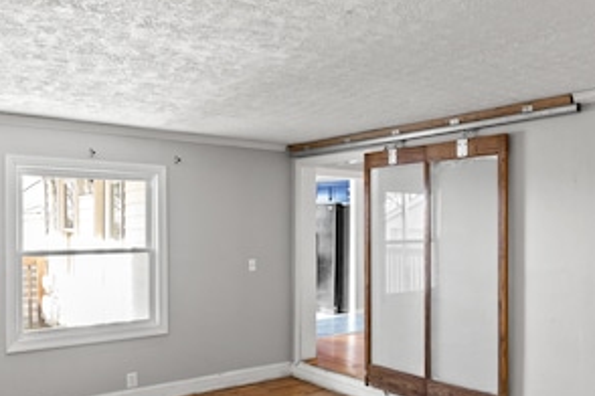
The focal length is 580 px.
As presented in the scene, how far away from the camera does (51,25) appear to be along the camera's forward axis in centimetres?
252

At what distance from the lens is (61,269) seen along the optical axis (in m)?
4.92

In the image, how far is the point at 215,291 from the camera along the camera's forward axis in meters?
5.57

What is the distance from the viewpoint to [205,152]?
18.3 ft

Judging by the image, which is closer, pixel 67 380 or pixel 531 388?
pixel 531 388

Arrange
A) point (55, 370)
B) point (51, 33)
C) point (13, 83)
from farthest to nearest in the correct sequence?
point (55, 370) → point (13, 83) → point (51, 33)

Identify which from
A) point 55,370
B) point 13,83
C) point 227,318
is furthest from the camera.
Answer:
point 227,318

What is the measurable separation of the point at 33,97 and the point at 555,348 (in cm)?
384

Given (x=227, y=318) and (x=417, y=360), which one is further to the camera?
(x=227, y=318)

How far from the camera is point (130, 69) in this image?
319 centimetres

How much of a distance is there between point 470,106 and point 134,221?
3055mm

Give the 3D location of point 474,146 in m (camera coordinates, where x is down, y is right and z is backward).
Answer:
(-0.38, 1.33, -4.35)

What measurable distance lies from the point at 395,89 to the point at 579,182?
1360 mm

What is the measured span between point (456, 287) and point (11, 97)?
343cm

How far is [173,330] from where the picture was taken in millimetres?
5280

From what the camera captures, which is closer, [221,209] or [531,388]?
[531,388]

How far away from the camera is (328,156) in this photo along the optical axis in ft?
18.9

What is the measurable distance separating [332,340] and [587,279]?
13.2ft

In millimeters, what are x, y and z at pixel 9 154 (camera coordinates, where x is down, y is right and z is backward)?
(-323, -2195, -4562)

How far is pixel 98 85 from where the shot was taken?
3551mm

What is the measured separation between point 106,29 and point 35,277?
2.94 m

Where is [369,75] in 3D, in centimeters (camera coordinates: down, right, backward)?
(-68, 41, -328)

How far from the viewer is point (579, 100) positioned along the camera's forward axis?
12.3 ft
